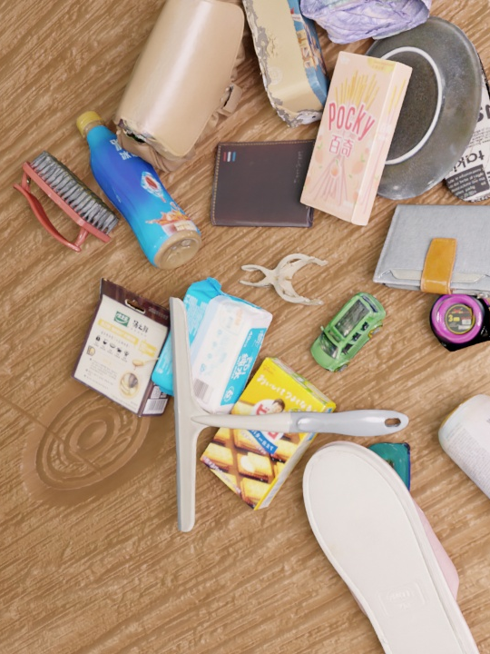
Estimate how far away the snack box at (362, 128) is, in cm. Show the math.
Edge pixels: (375, 57), (331, 215)
Physical size ≈ 16.3 cm
Size in pixels = √((375 - 331)² + (215 - 57)²) = 164 px
Focal length ≈ 830 px
Distance = focal length × physical size / size in pixels = 830 × 16.3 / 164 = 82.5 cm
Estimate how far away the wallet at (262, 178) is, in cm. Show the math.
Edge pixels: (211, 210), (313, 210)
Physical size ≈ 11.3 cm
Size in pixels = 313 - 211 = 102 px
Distance = focal length × physical size / size in pixels = 830 × 11.3 / 102 = 92.0 cm
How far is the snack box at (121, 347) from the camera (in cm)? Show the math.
Edge pixels: (146, 298), (115, 402)
Physical size ≈ 12.4 cm
Size in pixels = √((146 - 115)² + (402 - 298)²) = 109 px
Distance = focal length × physical size / size in pixels = 830 × 12.4 / 109 = 94.4 cm
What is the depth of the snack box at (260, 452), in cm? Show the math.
Edge pixels: (303, 377), (228, 487)
Physical size ≈ 14.0 cm
Size in pixels = √((303 - 228)² + (487 - 377)²) = 133 px
Distance = focal length × physical size / size in pixels = 830 × 14.0 / 133 = 87.4 cm
